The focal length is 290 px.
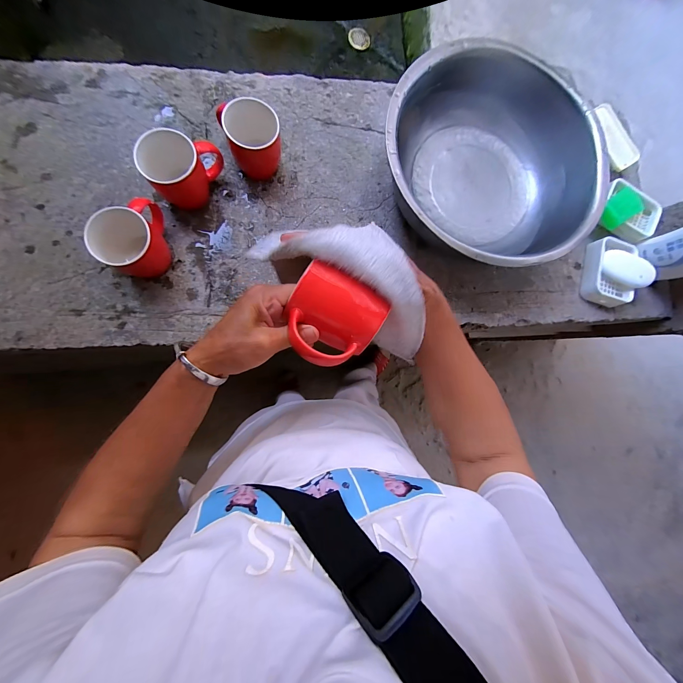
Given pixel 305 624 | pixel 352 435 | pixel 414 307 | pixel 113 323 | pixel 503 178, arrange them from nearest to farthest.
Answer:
pixel 305 624, pixel 414 307, pixel 352 435, pixel 113 323, pixel 503 178

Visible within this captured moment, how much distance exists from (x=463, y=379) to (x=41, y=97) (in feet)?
2.562

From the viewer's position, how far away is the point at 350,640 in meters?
0.137

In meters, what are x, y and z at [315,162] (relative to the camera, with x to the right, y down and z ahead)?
(-0.047, -0.318, 0.510)

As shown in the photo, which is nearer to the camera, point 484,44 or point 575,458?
point 484,44

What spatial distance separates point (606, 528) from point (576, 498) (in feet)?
0.580

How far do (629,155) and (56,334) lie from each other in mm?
1080

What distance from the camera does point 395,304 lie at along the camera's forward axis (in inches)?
10.15

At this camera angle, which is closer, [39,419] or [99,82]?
[99,82]

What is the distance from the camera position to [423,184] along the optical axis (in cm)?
50.9

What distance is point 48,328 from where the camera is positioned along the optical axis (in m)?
0.437

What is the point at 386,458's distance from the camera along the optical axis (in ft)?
0.898

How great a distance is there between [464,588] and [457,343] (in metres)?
0.205

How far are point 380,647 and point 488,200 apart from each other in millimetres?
615

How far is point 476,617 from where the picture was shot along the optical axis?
157 mm

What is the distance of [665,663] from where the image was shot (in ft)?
3.068

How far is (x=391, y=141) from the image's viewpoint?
409mm

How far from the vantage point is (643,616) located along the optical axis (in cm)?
111.6

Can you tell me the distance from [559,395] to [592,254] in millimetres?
924

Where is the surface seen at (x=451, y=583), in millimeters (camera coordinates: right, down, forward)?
(65, 143, 171)

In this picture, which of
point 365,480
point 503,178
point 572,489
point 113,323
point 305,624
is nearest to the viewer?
point 305,624

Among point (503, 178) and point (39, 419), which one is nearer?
point (503, 178)

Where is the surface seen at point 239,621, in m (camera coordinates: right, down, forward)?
(-0.051, 0.139, 0.143)
